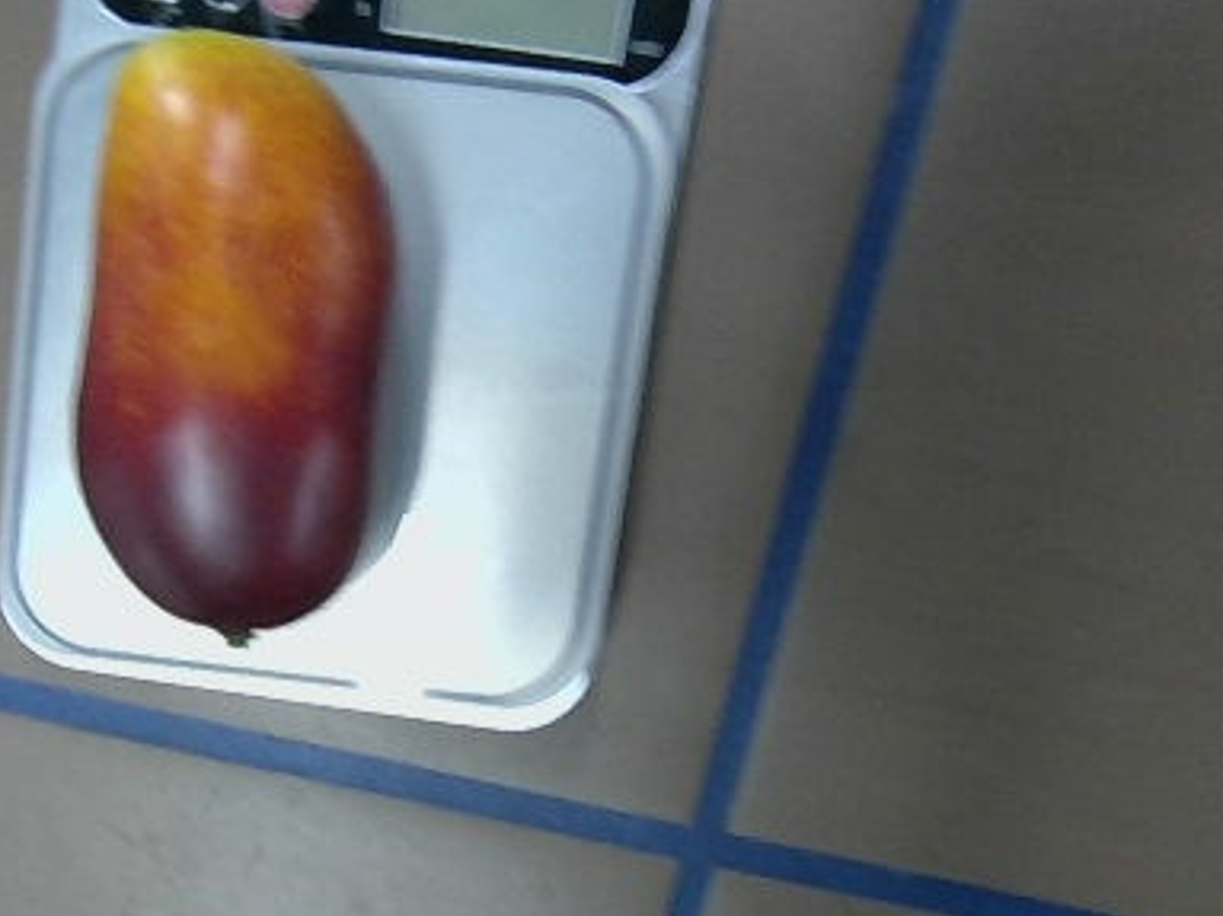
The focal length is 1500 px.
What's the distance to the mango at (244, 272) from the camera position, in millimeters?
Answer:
300 millimeters
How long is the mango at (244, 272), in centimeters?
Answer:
12.2 centimeters
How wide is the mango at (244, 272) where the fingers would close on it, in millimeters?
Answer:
59 millimeters
